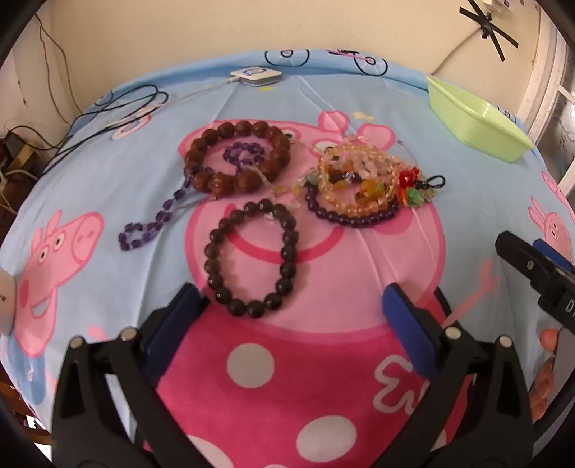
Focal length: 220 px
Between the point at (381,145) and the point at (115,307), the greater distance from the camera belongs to the point at (381,145).
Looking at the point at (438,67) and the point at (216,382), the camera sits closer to the point at (216,382).
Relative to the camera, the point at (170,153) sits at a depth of 18.7cm.
